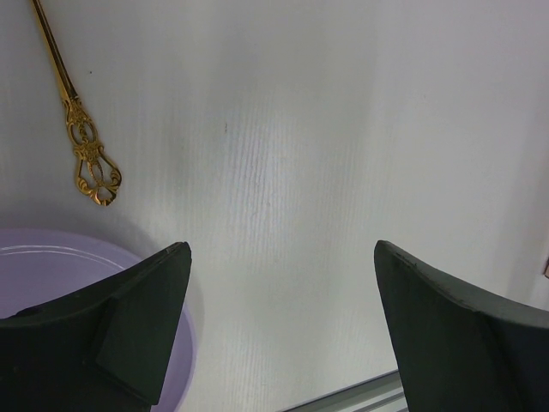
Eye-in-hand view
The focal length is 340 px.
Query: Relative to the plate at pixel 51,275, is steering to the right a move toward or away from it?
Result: away from
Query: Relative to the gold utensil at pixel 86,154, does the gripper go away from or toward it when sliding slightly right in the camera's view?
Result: away from
